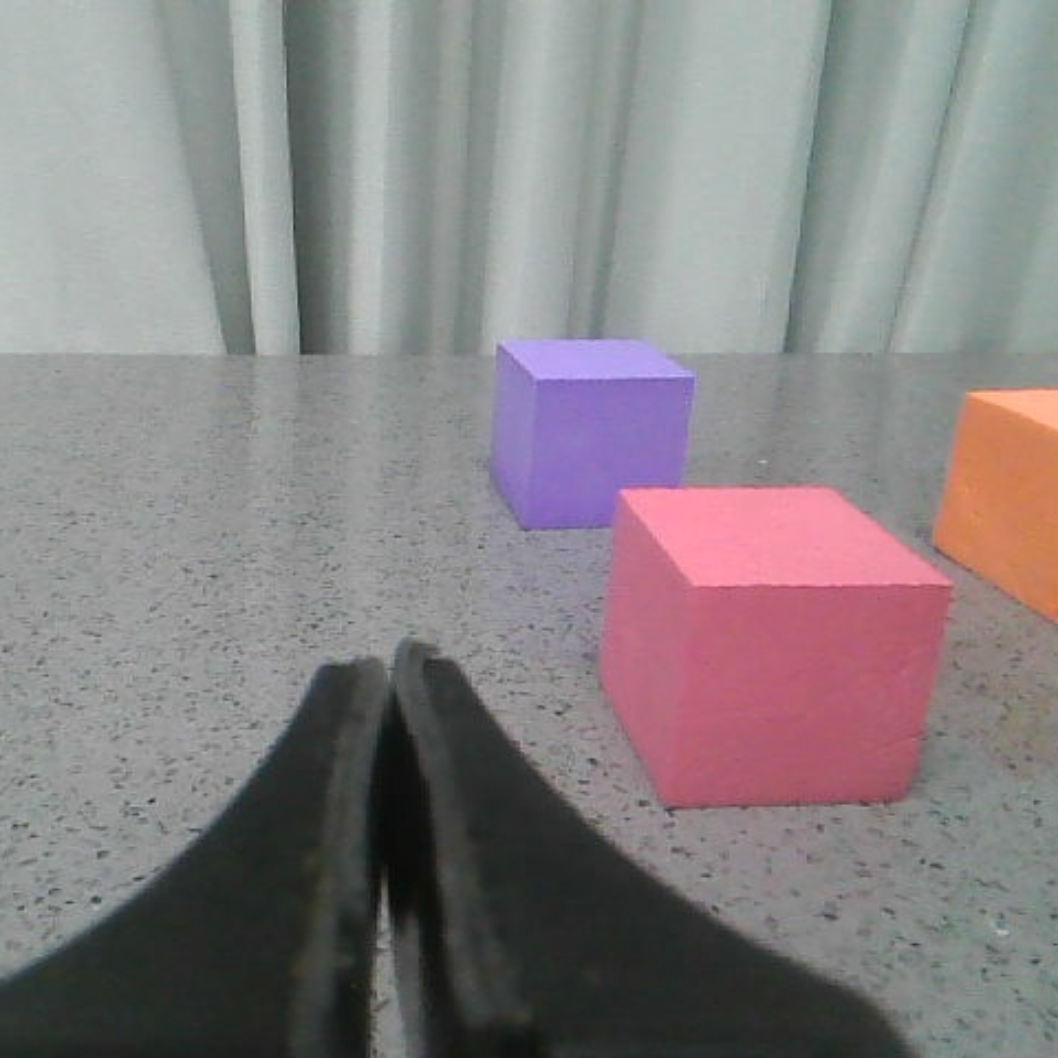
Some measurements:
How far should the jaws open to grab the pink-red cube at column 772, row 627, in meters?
0.084 m
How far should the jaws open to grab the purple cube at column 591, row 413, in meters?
0.079 m
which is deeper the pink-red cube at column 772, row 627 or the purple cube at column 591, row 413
the purple cube
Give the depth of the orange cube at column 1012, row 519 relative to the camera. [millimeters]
366 mm
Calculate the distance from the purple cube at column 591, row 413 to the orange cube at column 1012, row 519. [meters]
0.144 m
